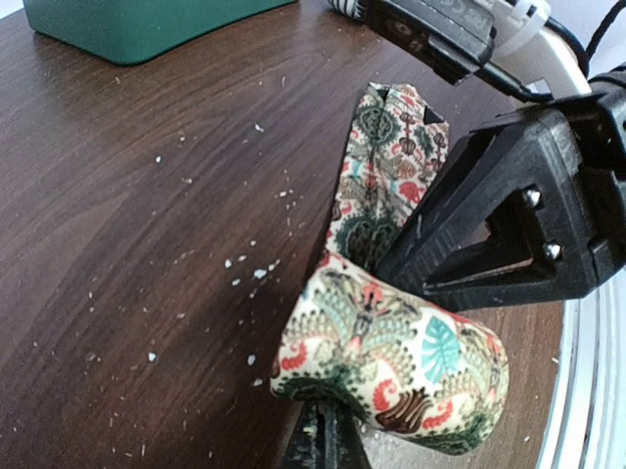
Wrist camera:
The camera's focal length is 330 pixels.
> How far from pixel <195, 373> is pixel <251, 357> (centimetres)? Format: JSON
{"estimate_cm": 2.5}
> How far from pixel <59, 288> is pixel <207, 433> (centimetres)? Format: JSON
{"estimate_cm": 9.3}
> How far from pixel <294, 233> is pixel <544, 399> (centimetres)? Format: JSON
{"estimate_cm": 17.7}
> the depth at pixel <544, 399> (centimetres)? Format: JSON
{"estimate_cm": 15.0}
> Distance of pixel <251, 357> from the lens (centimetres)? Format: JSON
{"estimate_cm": 12.9}
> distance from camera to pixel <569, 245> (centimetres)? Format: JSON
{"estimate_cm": 8.8}
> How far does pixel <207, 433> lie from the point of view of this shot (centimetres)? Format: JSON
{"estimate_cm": 10.8}
